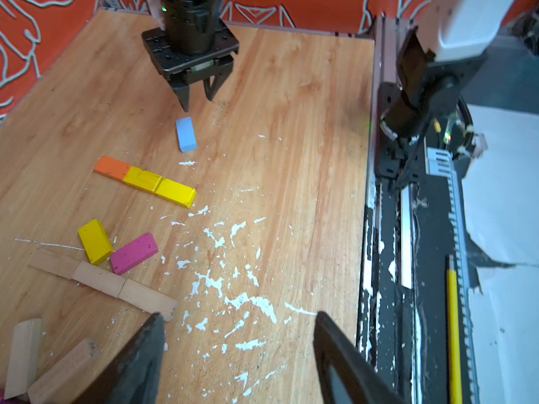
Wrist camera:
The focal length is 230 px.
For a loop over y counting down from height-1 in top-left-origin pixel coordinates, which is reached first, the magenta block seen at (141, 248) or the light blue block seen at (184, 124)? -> the magenta block
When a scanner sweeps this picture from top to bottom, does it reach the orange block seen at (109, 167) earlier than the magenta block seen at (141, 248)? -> yes
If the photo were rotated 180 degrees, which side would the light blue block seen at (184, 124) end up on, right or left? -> right
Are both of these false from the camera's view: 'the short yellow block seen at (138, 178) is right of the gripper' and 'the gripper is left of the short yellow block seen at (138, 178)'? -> yes
